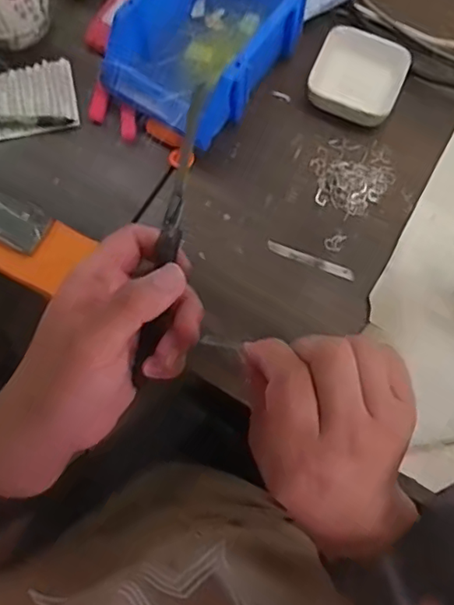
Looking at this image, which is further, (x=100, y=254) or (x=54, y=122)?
(x=54, y=122)

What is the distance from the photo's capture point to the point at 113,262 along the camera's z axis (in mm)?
331

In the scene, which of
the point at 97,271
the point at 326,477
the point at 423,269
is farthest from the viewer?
the point at 423,269

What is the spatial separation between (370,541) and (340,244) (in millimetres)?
272

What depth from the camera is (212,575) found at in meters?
0.396

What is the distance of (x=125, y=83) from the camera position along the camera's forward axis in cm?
51.7

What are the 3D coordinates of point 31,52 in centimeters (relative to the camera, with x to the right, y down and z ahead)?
(-20.4, -26.2, 59.0)

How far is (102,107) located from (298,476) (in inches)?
16.00

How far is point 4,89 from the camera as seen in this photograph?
1.830 ft

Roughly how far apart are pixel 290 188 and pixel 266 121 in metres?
0.072

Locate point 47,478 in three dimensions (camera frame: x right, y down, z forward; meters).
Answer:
(-0.106, 0.104, 0.338)

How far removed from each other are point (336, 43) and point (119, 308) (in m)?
0.383

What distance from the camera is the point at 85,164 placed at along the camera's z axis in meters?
0.541

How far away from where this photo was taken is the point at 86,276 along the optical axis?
0.322 meters

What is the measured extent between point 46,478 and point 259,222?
11.44 inches

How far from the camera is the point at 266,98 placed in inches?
21.66

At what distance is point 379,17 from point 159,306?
1.456 ft

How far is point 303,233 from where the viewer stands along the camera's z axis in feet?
1.699

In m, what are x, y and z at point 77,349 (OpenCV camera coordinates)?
(-0.075, 0.023, 0.286)

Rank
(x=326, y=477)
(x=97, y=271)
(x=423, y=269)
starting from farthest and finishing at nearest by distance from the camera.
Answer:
(x=423, y=269), (x=97, y=271), (x=326, y=477)

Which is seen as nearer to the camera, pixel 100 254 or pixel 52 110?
pixel 100 254

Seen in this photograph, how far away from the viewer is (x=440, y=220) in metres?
0.515

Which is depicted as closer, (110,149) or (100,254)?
(100,254)
